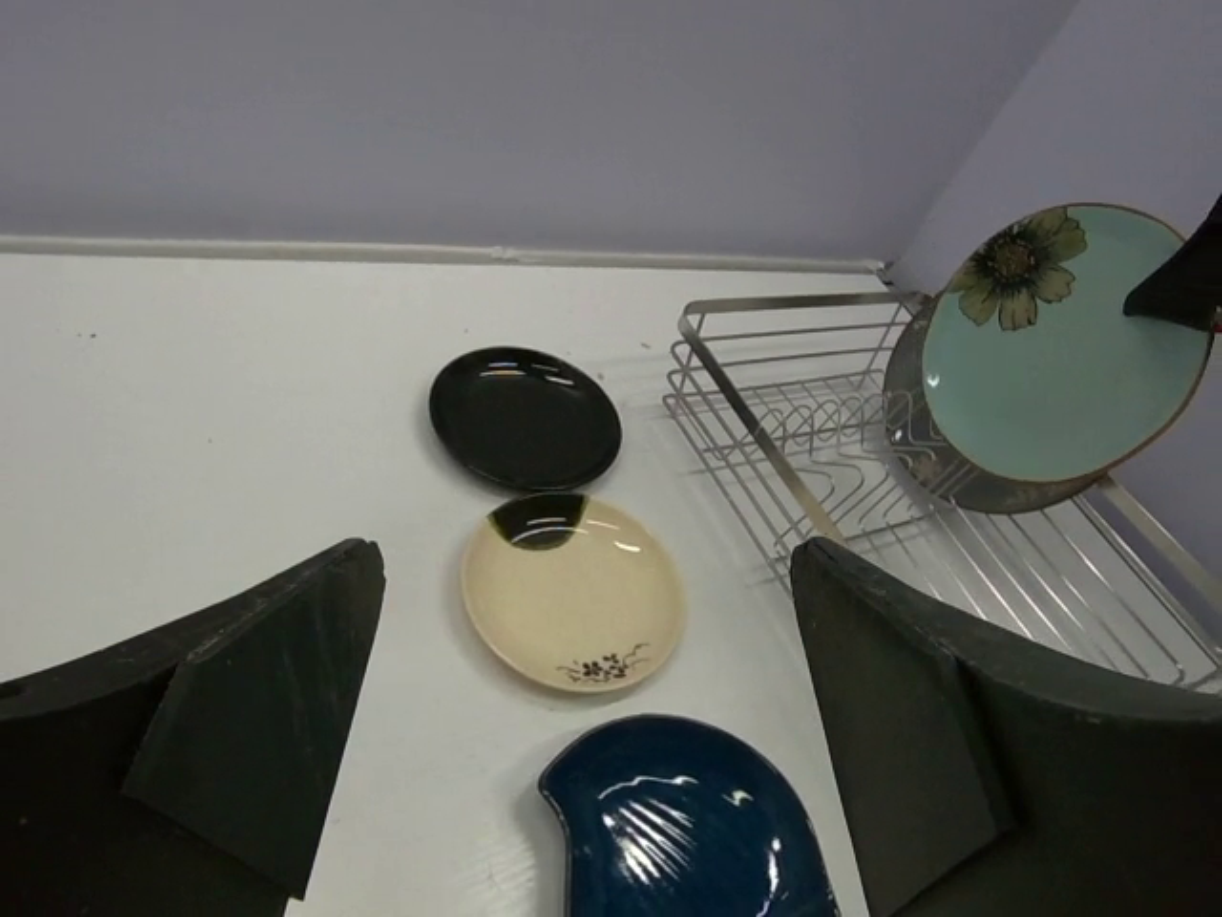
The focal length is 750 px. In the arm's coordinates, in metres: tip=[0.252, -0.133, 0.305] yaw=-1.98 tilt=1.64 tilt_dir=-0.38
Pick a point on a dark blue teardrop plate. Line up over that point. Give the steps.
Dark blue teardrop plate: pixel (680, 822)
Spot straight below the gripper: (423, 910)
Error right in the image ≈ 0.129 m
Error up in the image ≈ 0.047 m
Image right, in the arm's axes = (cos(yaw), sin(yaw)) = (cos(-1.98), sin(-1.98)) = (-0.398, -0.917)
Image up, in the arm's axes = (-sin(yaw), cos(yaw)) = (0.917, -0.398)
Move = error right * image right + error up * image up = 0.129 * (-0.398, -0.917) + 0.047 * (0.917, -0.398) = (-0.008, -0.137) m
Target = tip + move = (0.252, -0.133) + (-0.008, -0.137) = (0.244, -0.270) m
Distance to move = sqrt((-0.008)^2 + (-0.137)^2) = 0.137 m
Lined up before moving (within 0.02 m)? 0.137 >= 0.02, so no
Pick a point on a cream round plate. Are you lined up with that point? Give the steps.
Cream round plate: pixel (569, 591)
Spot straight below the gripper: (423, 910)
Error right in the image ≈ 0.064 m
Error up in the image ≈ 0.194 m
Image right, in the arm's axes = (cos(yaw), sin(yaw)) = (cos(-1.98), sin(-1.98)) = (-0.398, -0.917)
Image up, in the arm's axes = (-sin(yaw), cos(yaw)) = (0.917, -0.398)
Move = error right * image right + error up * image up = 0.064 * (-0.398, -0.917) + 0.194 * (0.917, -0.398) = (0.152, -0.136) m
Target = tip + move = (0.252, -0.133) + (0.152, -0.136) = (0.404, -0.269) m
Distance to move = sqrt(0.152^2 + (-0.136)^2) = 0.204 m
Lined up (within 0.02 m)? 0.204 >= 0.02, so no
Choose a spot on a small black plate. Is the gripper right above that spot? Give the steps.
Small black plate: pixel (520, 415)
Spot straight below the gripper: (423, 910)
Error right in the image ≈ 0.014 m
Error up in the image ≈ 0.344 m
Image right, in the arm's axes = (cos(yaw), sin(yaw)) = (cos(-1.98), sin(-1.98)) = (-0.398, -0.917)
Image up, in the arm's axes = (-sin(yaw), cos(yaw)) = (0.917, -0.398)
Move = error right * image right + error up * image up = 0.014 * (-0.398, -0.917) + 0.344 * (0.917, -0.398) = (0.310, -0.150) m
Target = tip + move = (0.252, -0.133) + (0.310, -0.150) = (0.562, -0.283) m
Distance to move = sqrt(0.310^2 + (-0.150)^2) = 0.344 m
Lined up (within 0.02 m)? 0.344 >= 0.02, so no
